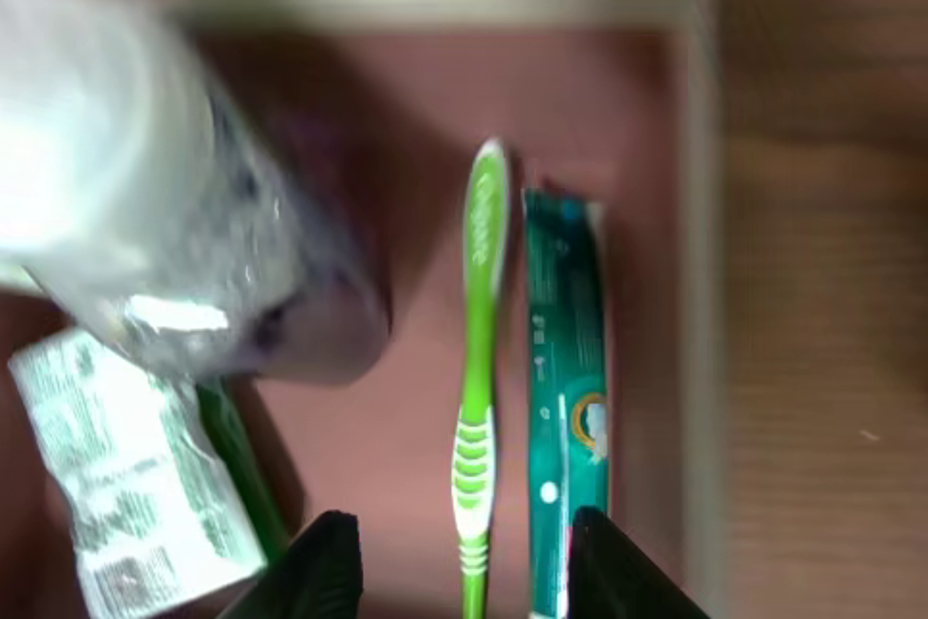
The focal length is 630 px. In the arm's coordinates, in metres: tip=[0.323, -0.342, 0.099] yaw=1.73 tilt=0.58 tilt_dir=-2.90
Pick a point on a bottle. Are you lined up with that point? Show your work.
Bottle: pixel (77, 154)
Spot straight below the gripper: (461, 470)
Gap right in the image ≈ -0.047 m
Gap up in the image ≈ 0.053 m
Image right, in the arm's axes = (cos(yaw), sin(yaw)) = (cos(1.73), sin(1.73)) = (-0.159, 0.987)
Image up, in the arm's axes = (-sin(yaw), cos(yaw)) = (-0.987, -0.159)
Move = gap right · image right + gap up · image up = -0.047 · (-0.159, 0.987) + 0.053 · (-0.987, -0.159) = (-0.045, -0.055) m
Goal = tip + move = (0.323, -0.342) + (-0.045, -0.055) = (0.278, -0.397) m
Length of the move = √((-0.045)² + (-0.055)²) = 0.071 m
Lined up (within 0.02 m)? 0.071 ≥ 0.02, so no
